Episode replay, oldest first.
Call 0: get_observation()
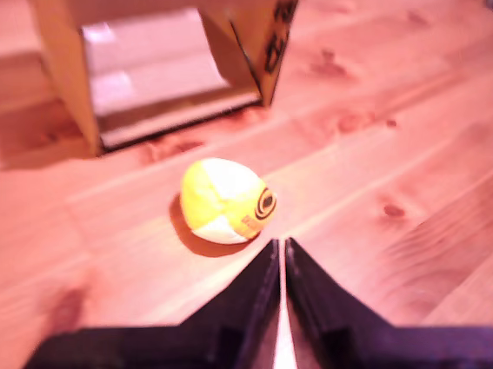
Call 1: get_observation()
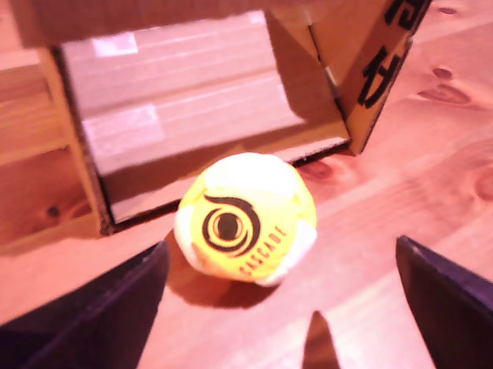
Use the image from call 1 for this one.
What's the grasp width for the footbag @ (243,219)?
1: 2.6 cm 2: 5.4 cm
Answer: 2: 5.4 cm
